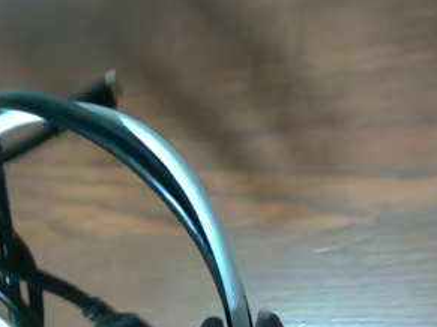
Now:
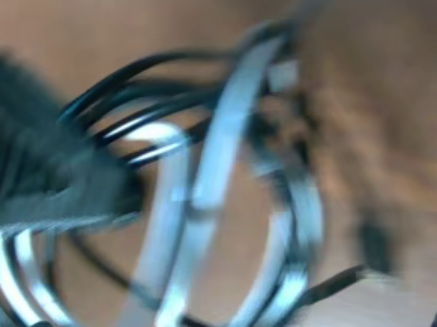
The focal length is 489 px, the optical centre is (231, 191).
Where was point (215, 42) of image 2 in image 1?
out of view
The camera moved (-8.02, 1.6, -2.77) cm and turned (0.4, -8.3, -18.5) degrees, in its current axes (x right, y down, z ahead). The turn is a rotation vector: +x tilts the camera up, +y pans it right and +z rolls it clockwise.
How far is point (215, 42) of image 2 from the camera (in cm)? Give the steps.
In image 1: out of view, so can't triangulate
Estimated depth ≈ 39.3 cm
